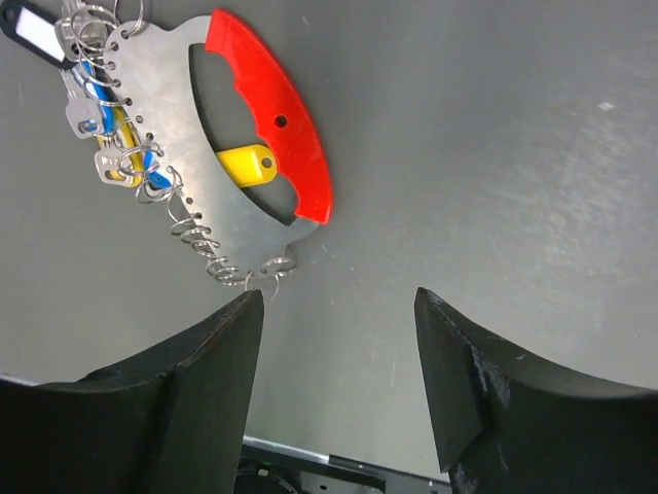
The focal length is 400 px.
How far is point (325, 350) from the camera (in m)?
0.28
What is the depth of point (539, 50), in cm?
17.7
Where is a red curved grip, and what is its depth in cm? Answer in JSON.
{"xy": [284, 124], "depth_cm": 21.0}
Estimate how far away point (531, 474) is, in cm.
6.2
